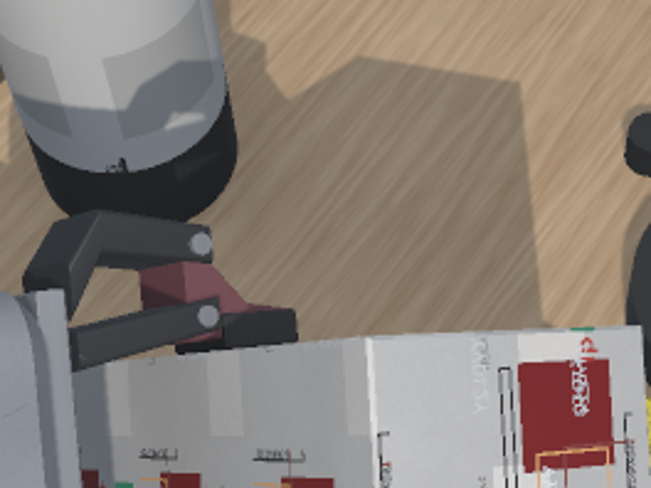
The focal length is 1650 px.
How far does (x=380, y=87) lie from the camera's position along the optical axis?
66.7cm

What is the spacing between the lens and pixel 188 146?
0.604 m

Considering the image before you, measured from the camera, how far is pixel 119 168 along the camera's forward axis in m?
0.599

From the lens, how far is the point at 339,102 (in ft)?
2.179

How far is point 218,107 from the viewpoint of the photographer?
61.0 centimetres

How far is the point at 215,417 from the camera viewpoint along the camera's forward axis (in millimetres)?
334

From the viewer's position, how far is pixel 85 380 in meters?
0.394

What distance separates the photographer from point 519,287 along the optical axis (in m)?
0.612
